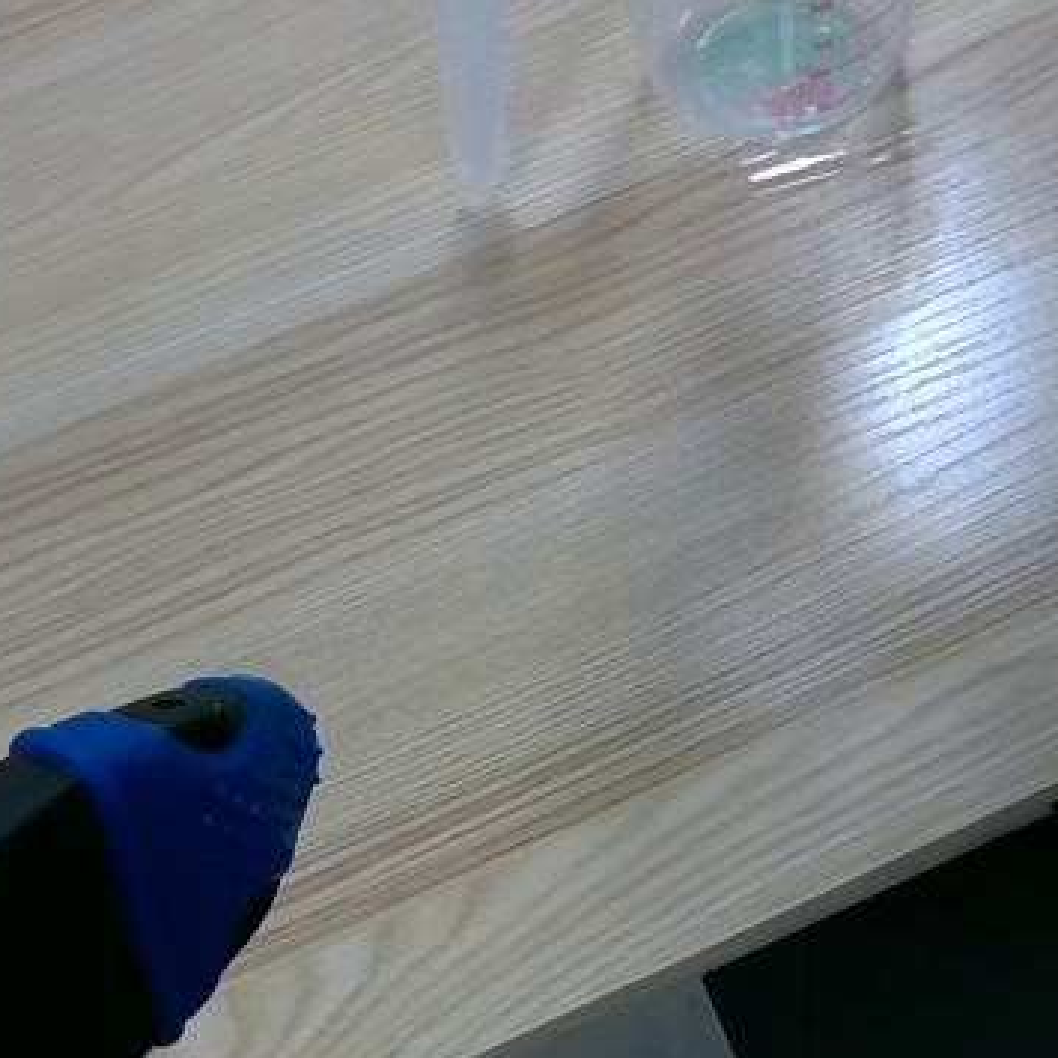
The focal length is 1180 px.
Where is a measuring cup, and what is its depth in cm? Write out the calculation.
Pixel: (773, 40)
Edge pixels: (645, 41), (904, 41)
Size in the image = 904 - 645 = 259 px
True size: about 6.9 cm
Distance = focal length * true size / size in the image = 1180 * 6.9 / 259 = 31.4 cm
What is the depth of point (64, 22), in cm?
38.4
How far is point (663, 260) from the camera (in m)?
0.314
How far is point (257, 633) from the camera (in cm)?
28.5
